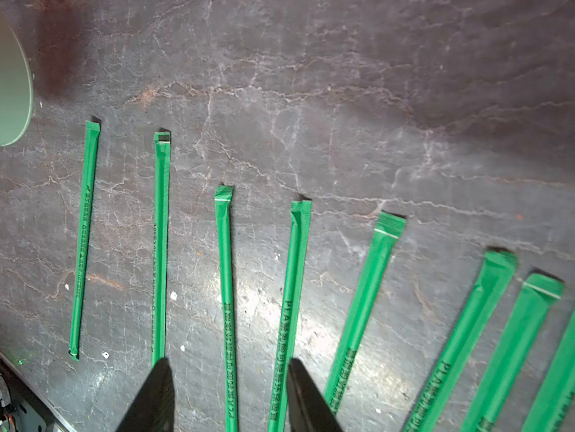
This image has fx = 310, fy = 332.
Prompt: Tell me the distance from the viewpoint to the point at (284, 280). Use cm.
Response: 22.8 cm

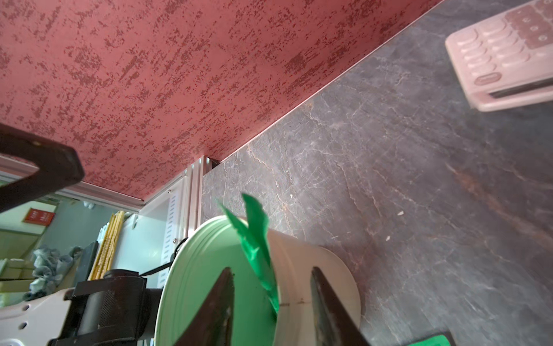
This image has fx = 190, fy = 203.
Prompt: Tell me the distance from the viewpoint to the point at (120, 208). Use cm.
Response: 57.3 cm

